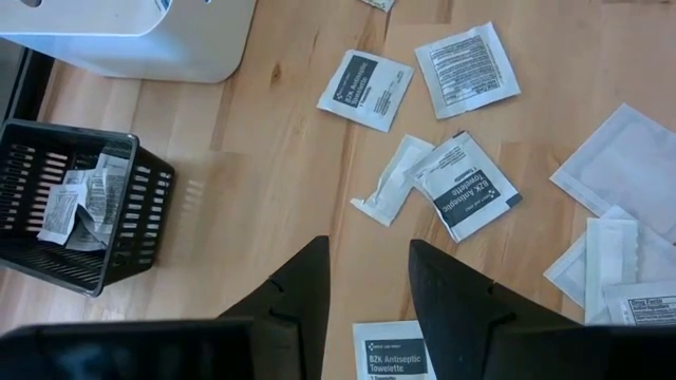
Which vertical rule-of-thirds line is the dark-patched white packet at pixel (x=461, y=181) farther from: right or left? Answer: left
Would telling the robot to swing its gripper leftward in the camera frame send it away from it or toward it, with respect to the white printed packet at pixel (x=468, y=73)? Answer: away from it
